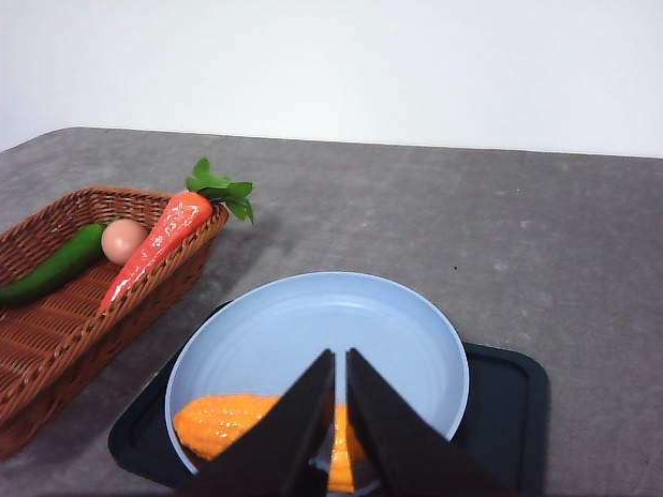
Pixel x=116, y=164 sits deeper in the scene than pixel x=201, y=331, by 15.2 in.
Measured in 3D, the distance from pixel x=72, y=387 to pixel x=201, y=331 is 3.9 in.
Of the pair pixel x=136, y=367 and pixel x=279, y=72, the one farther out is pixel x=279, y=72.
Pixel x=33, y=159 appears at a camera distance of 31.9 in.
Measured from the camera, pixel x=72, y=387 is 13.9 in away.
